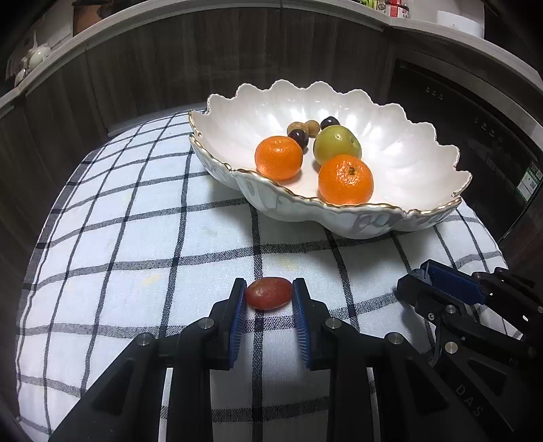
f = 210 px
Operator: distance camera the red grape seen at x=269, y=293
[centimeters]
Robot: roughly 11.3 centimeters
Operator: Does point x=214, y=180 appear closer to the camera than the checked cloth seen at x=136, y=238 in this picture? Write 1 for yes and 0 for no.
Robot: 0
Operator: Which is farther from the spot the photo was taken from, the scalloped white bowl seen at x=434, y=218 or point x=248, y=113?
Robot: point x=248, y=113
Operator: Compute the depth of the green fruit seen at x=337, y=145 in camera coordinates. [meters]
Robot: roughly 0.168 meters
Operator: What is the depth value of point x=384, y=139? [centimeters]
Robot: roughly 23.8 centimeters
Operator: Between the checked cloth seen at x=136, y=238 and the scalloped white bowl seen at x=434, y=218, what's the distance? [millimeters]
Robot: roughly 224 millimeters
